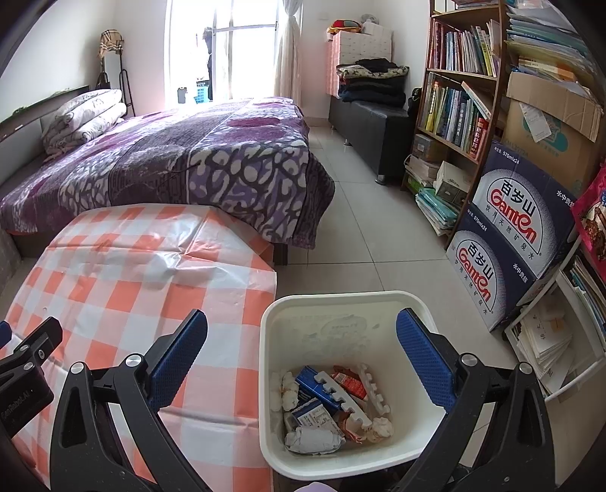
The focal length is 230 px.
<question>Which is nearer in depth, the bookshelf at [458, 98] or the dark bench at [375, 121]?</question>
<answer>the bookshelf</answer>
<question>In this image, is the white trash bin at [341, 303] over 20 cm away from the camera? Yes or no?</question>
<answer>yes</answer>
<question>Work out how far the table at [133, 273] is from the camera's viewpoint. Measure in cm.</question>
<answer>30 cm</answer>
